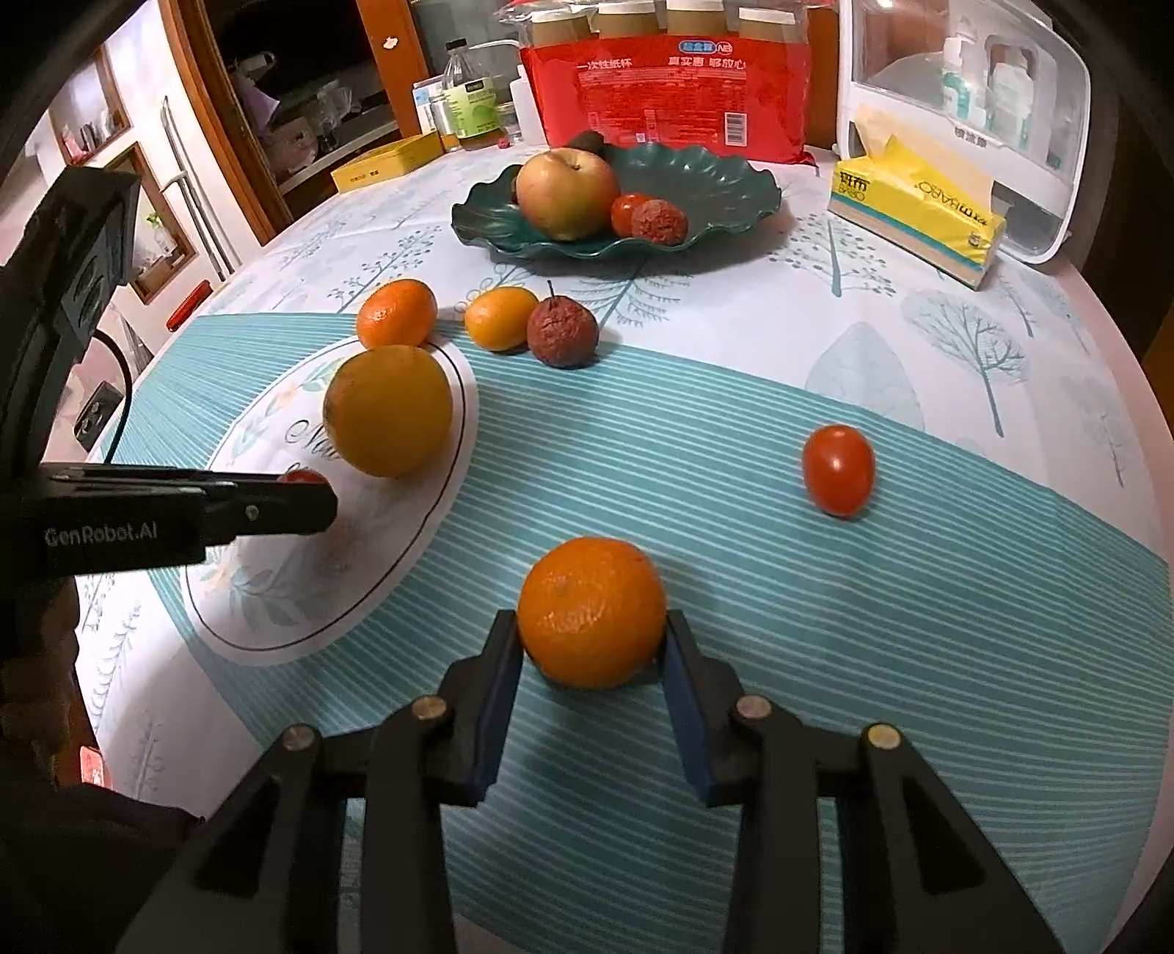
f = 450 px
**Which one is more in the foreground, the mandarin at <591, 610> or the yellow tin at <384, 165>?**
The mandarin.

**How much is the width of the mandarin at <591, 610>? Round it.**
4 centimeters.

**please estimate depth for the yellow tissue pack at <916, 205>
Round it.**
20 centimeters.

